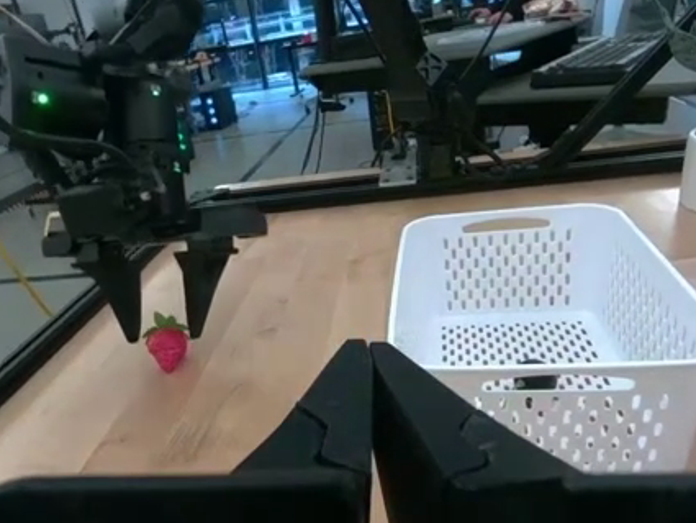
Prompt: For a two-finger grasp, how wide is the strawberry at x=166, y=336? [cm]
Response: The width of the strawberry at x=166, y=336 is 3.4 centimetres.

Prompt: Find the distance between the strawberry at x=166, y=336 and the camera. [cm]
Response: The picture puts the strawberry at x=166, y=336 at a depth of 41.3 centimetres.

